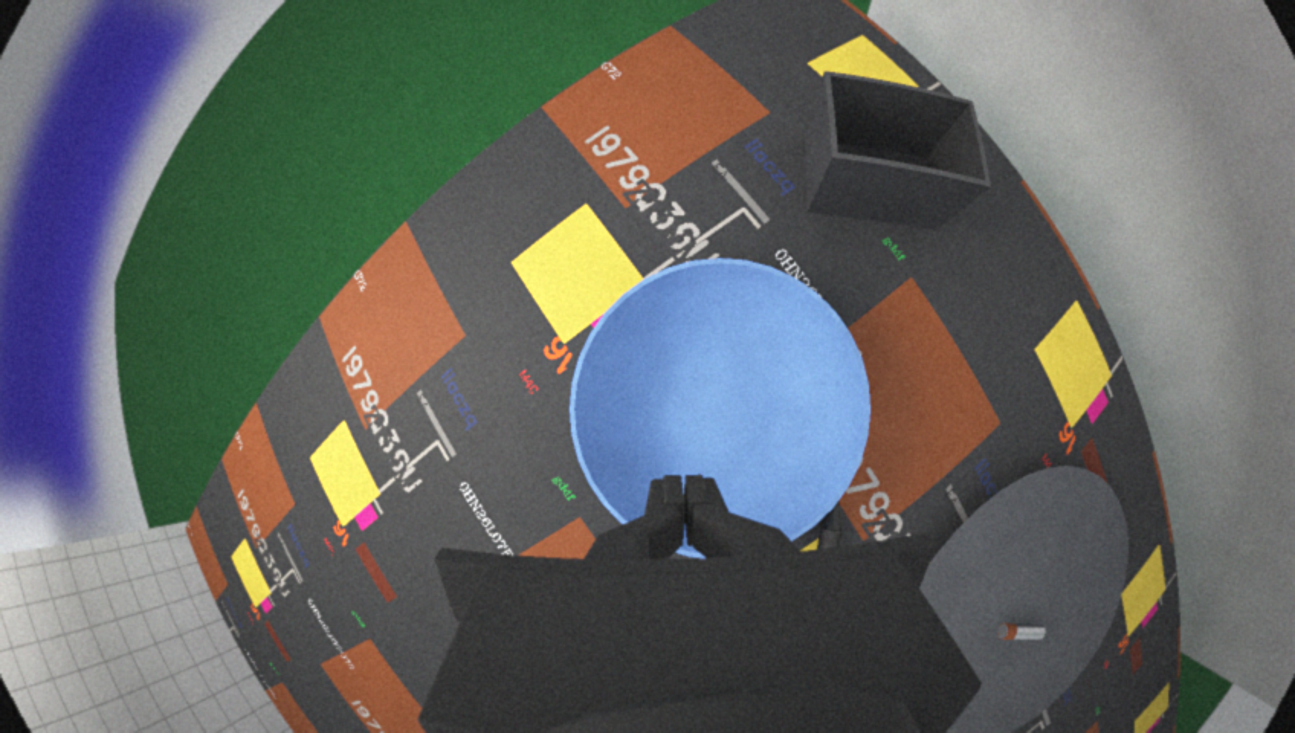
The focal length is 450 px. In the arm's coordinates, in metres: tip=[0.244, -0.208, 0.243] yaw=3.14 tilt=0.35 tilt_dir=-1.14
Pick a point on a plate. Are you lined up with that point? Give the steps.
Plate: pixel (1031, 581)
Spot straight below the gripper: (701, 443)
Gap right in the image: about 0.280 m
Gap up in the image: about -0.132 m
Image right, in the arm's axes = (cos(yaw), sin(yaw)) = (cos(3.14), sin(3.14)) = (-1.000, 0.002)
Image up, in the arm's axes = (-sin(yaw), cos(yaw)) = (-0.002, -1.000)
Move = gap right * image right + gap up * image up = 0.280 * (-1.000, 0.002) + (-0.132) * (-0.002, -1.000) = (-0.280, 0.133) m
Goal = tip + move = (0.244, -0.208) + (-0.280, 0.133) = (-0.036, -0.075) m
Distance to move = sqrt((-0.280)^2 + 0.133^2) = 0.310 m
Lined up (within 0.02 m)? 0.310 >= 0.02, so no
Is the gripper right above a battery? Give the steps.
Battery: pixel (1020, 631)
Spot straight below the gripper: (701, 443)
Gap right in the image: about 0.270 m
Gap up in the image: about -0.171 m
Image right, in the arm's axes = (cos(yaw), sin(yaw)) = (cos(3.14), sin(3.14)) = (-1.000, 0.002)
Image up, in the arm's axes = (-sin(yaw), cos(yaw)) = (-0.002, -1.000)
Move = gap right * image right + gap up * image up = 0.270 * (-1.000, 0.002) + (-0.171) * (-0.002, -1.000) = (-0.270, 0.172) m
Goal = tip + move = (0.244, -0.208) + (-0.270, 0.172) = (-0.026, -0.036) m
Distance to move = sqrt((-0.270)^2 + 0.172^2) = 0.320 m
Lined up (within 0.02 m)? 0.320 >= 0.02, so no
